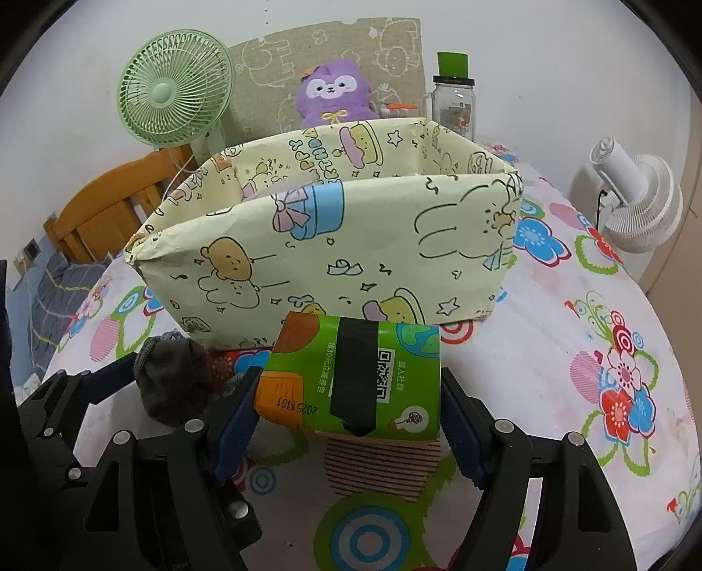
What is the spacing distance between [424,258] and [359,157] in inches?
5.81

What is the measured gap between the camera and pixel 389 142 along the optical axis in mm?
206

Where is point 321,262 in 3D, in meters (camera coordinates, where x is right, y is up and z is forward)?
(-0.012, 0.017, 0.115)

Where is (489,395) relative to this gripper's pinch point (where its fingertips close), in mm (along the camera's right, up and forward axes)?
(77, -16, 1)

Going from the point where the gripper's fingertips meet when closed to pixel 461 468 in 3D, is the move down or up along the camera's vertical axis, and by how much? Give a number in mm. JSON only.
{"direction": "down", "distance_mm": 20}

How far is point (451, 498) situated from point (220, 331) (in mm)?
154

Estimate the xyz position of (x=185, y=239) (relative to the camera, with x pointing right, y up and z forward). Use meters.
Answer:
(-0.068, 0.026, 0.096)

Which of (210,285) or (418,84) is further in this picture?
(418,84)

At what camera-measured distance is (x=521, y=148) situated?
1.564ft

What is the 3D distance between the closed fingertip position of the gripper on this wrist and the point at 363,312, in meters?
0.034

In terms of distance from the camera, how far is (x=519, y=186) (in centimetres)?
9.3

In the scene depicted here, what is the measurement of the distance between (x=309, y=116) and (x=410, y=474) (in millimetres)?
502

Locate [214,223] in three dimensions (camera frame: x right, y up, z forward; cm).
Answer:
(-5.4, 3.1, 9.5)

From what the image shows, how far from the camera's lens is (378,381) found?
0.331 ft

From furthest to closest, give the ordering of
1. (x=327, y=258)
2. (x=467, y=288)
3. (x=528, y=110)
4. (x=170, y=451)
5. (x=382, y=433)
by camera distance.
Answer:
(x=528, y=110) > (x=467, y=288) > (x=327, y=258) > (x=382, y=433) > (x=170, y=451)

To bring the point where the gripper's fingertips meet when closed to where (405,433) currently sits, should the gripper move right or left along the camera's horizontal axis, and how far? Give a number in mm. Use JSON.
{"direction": "right", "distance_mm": 19}

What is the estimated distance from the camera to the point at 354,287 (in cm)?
12.8

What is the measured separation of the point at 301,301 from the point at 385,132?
170mm

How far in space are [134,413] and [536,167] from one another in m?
0.846

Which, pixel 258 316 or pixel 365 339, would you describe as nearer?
pixel 365 339

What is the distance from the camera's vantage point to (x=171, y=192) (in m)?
0.582

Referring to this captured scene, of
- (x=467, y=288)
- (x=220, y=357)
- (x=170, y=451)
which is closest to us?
(x=170, y=451)

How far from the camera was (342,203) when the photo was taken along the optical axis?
9.5 cm

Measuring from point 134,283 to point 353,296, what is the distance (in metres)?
0.298

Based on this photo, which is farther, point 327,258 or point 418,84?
point 418,84

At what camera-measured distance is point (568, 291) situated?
167mm

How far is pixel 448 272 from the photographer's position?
125 mm
